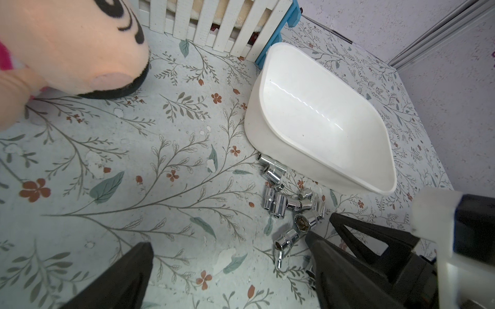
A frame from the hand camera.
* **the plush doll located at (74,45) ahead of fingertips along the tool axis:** 7.1 cm
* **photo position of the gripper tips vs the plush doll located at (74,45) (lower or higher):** lower
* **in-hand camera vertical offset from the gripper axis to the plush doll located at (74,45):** up by 9.6 cm
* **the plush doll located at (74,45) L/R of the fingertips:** left
